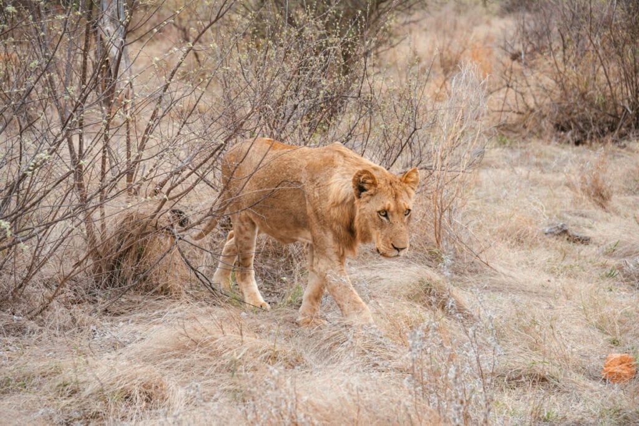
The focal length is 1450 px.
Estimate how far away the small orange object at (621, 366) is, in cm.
881.2
